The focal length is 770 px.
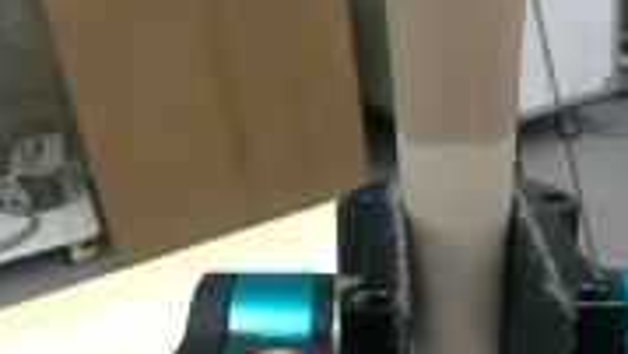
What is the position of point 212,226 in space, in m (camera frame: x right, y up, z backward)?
(-0.283, -0.143, -2.203)

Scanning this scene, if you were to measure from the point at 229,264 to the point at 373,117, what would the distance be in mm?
1994

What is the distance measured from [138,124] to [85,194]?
50.1cm

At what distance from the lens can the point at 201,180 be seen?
2145 millimetres

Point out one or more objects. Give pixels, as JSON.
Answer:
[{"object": "spatula", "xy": [454, 8]}]

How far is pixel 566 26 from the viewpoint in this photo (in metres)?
2.462

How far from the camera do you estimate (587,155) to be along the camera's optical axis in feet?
7.874

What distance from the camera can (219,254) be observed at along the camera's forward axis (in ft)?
2.373

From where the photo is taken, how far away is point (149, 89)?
6.630 feet

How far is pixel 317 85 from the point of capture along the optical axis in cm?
213.4

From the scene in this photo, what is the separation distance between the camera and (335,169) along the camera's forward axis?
224.6 centimetres

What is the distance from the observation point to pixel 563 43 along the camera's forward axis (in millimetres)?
2486

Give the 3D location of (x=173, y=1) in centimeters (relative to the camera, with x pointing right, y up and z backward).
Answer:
(-34.3, 43.5, -195.6)
